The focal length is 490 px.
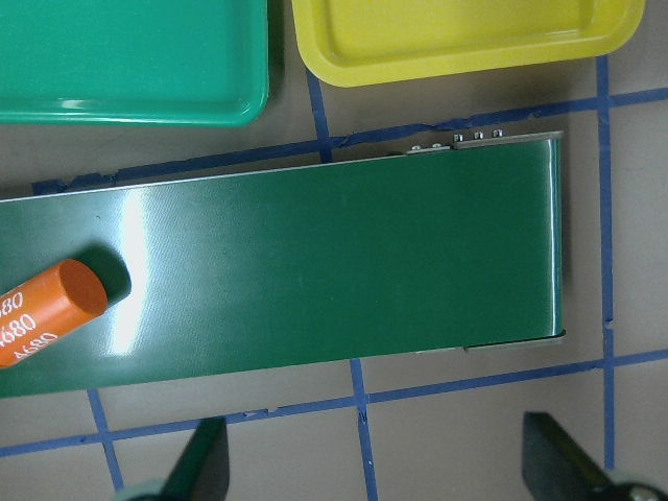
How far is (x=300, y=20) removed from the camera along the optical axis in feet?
1.173

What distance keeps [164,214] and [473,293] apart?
0.233 meters

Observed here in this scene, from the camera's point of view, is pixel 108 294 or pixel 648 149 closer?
pixel 108 294

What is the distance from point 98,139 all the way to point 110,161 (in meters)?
0.019

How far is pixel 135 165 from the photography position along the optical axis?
1.332 feet

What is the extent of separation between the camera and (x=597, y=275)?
0.439m

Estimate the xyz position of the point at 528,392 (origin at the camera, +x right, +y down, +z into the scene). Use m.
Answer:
(0.184, 0.136, 0.464)

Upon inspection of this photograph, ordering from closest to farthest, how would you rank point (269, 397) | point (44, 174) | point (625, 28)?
1. point (625, 28)
2. point (44, 174)
3. point (269, 397)

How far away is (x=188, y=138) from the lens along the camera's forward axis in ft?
1.320

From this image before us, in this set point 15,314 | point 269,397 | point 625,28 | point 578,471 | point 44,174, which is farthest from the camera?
point 269,397

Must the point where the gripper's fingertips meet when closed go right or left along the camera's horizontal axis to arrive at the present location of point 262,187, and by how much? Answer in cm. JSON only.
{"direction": "left", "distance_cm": 6.4}

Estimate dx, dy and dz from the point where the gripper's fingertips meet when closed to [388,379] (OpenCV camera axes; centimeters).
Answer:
(3.8, 6.3, 29.6)

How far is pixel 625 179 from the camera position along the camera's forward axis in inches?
16.53

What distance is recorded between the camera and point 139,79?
39.0 centimetres

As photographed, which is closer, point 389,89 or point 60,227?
point 60,227

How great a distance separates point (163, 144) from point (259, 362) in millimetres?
196

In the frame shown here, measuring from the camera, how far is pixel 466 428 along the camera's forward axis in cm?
47.0

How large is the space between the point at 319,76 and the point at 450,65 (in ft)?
0.324

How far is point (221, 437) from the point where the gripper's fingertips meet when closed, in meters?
0.049

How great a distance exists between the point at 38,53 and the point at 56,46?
1.7 cm

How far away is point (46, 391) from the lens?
14.82 inches

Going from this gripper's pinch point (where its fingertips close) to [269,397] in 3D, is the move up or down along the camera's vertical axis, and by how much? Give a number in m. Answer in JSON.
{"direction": "down", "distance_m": 0.080}

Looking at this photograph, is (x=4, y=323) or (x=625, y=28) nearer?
(x=4, y=323)

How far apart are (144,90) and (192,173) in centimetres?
7.5

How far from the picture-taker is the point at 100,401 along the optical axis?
1.489 feet

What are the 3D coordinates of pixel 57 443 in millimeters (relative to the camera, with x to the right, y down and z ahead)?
(-267, 185, 463)

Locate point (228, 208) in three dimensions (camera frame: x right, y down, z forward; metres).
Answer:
(-0.077, -0.030, 0.346)
